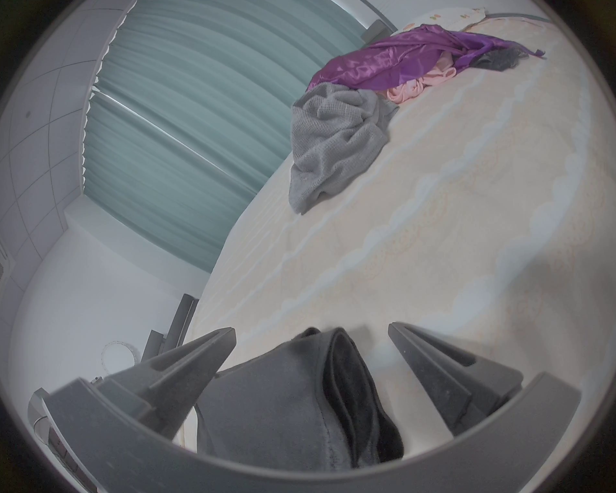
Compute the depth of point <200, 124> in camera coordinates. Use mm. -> approximately 1060 mm
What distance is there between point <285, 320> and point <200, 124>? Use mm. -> approximately 1666 mm
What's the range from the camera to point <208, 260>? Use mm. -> approximately 2177 mm
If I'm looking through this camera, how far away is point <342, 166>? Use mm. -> approximately 180 mm
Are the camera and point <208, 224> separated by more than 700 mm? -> yes
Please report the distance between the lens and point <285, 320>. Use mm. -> approximately 164 mm
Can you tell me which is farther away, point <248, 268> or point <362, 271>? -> point <248, 268>
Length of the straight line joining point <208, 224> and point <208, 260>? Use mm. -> approximately 664 mm
